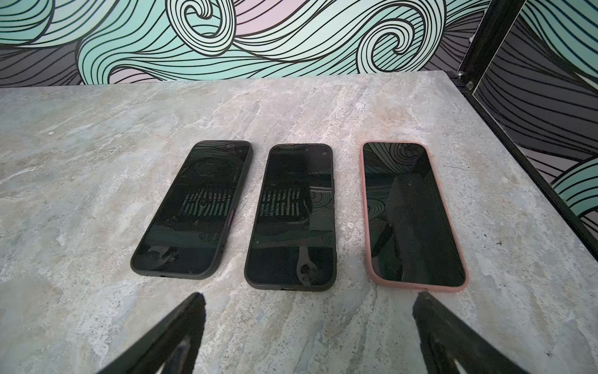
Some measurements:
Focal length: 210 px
<question>If a hook dragged the salmon-pink case at (x=414, y=213) horizontally until it reached the nearer side edge of the picture, would it move right or left?</question>
<answer>Right.</answer>
<question>Is the claim 'the thick matte black case at (x=192, y=210) is not on the left side of the photo' correct?</question>
<answer>No.</answer>
